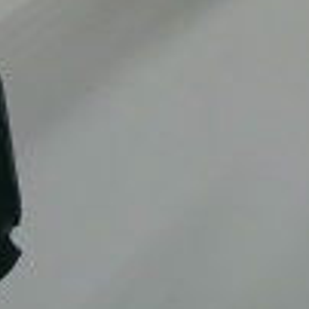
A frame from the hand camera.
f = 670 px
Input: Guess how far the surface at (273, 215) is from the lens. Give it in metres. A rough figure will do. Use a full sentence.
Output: The distance between the lens and the surface at (273, 215) is 0.16 metres.
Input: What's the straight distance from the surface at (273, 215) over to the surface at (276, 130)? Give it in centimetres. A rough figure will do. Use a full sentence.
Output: The segment joining the surface at (273, 215) and the surface at (276, 130) has a length of 3 centimetres.
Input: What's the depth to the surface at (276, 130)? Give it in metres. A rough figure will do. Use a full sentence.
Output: The estimated depth of the surface at (276, 130) from the camera is 0.18 metres.
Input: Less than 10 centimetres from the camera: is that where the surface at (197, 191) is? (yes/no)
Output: no
